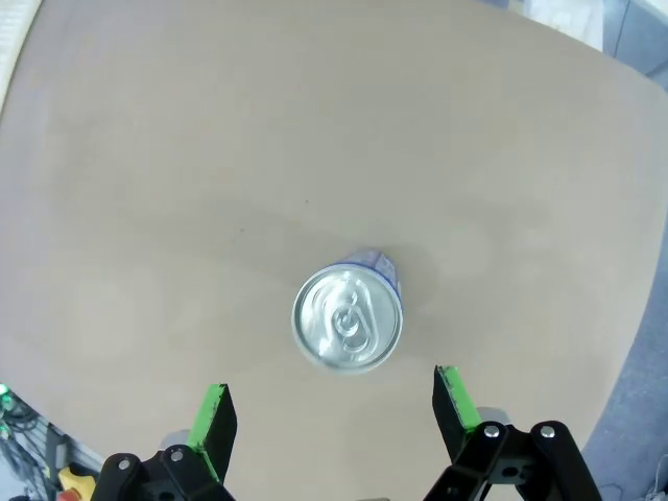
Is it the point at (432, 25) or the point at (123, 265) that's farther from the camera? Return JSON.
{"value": "point at (123, 265)"}
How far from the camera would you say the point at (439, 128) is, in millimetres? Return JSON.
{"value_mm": 277}
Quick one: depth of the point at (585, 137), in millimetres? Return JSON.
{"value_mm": 240}
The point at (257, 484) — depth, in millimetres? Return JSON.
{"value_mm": 367}
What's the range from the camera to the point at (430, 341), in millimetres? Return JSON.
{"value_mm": 294}
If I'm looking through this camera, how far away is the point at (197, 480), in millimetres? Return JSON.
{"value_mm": 91}
